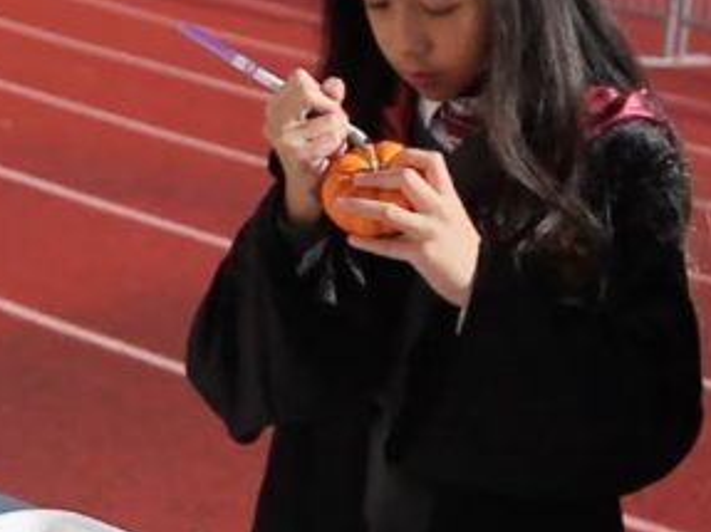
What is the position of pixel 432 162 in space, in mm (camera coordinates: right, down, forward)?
(75, -101, 2311)

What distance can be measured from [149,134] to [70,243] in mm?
2130

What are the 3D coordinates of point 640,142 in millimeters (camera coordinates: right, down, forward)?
(304, -132, 2543)

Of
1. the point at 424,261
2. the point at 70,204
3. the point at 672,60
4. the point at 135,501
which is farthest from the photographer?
the point at 672,60

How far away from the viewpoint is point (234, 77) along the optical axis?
39.7 feet

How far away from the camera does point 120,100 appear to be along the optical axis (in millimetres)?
11429

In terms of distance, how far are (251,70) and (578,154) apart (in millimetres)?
356

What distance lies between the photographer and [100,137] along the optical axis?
34.5 feet

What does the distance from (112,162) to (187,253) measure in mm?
1674

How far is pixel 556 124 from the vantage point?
250cm

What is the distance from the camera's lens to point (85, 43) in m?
13.2

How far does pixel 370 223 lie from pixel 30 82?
9.68m

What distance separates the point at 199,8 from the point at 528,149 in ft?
42.7

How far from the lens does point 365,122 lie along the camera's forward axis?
272 centimetres

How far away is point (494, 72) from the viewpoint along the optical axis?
2.48m

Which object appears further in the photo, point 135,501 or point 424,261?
point 135,501

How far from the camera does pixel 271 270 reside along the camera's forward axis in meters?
2.56

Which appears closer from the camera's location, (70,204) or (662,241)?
(662,241)

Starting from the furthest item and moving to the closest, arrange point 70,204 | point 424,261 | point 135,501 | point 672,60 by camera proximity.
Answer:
point 672,60
point 70,204
point 135,501
point 424,261

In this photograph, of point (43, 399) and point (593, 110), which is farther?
point (43, 399)

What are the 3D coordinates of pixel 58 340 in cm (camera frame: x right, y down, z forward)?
(-91, 23, 734)

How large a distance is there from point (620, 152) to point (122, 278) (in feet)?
18.6

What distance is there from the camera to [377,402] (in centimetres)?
264
